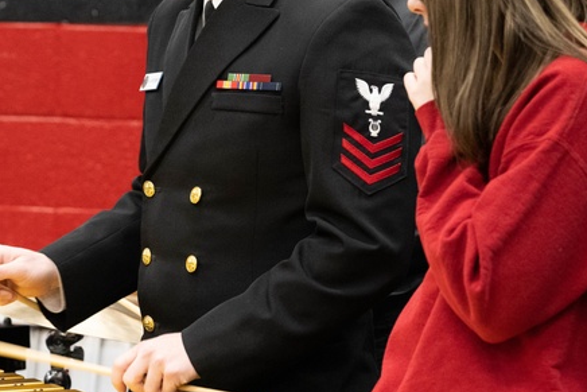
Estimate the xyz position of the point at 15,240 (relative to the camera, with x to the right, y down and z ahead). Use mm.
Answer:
(-785, 125, 9422)

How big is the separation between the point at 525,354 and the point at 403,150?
657 millimetres

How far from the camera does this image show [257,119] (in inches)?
187

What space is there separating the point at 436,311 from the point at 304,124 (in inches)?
22.4

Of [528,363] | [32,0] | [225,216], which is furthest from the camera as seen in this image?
[32,0]

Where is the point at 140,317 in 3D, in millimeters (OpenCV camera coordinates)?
(-249, 197, 5440)

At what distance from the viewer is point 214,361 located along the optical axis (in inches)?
176

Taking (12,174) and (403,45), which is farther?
(12,174)

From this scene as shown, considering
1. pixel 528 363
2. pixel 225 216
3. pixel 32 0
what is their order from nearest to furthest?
1. pixel 528 363
2. pixel 225 216
3. pixel 32 0

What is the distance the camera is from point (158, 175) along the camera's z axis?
4.97 meters

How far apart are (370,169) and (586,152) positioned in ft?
2.04

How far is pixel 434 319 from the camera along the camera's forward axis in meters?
4.14

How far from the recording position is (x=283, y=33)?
4784 mm

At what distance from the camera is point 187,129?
16.0ft

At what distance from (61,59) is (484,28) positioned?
517 centimetres

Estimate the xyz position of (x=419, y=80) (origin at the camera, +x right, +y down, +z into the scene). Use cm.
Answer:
(16, -15, 434)

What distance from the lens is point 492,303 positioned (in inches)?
154

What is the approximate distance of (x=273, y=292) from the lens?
449 cm

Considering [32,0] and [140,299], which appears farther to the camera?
[32,0]

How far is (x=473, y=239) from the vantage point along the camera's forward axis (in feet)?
12.8

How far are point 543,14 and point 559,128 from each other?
251 millimetres

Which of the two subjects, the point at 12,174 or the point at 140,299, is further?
the point at 12,174

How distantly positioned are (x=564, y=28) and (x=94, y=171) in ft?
17.0
